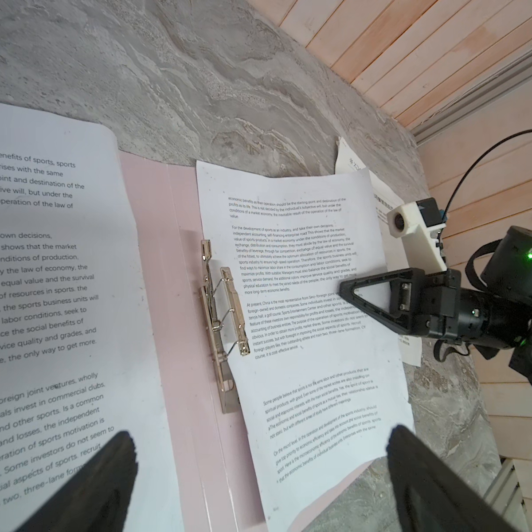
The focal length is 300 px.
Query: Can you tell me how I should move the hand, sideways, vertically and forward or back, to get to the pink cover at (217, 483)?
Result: Left 3.0 cm, then down 13.7 cm, then forward 7.0 cm
